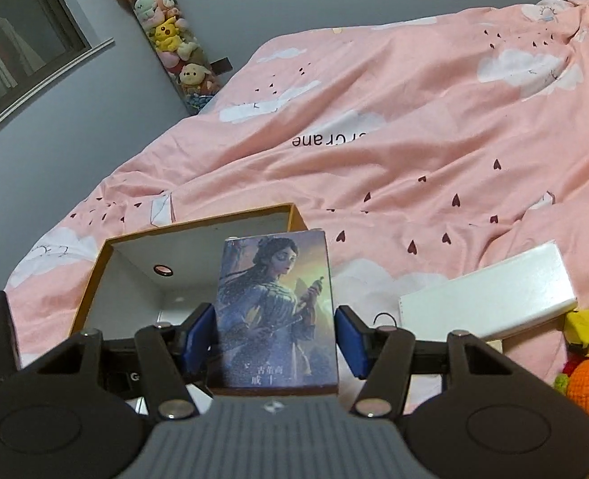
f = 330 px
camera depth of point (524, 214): 29.1 centimetres
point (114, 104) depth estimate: 150.9 centimetres
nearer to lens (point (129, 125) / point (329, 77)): point (329, 77)
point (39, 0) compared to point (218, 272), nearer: point (218, 272)
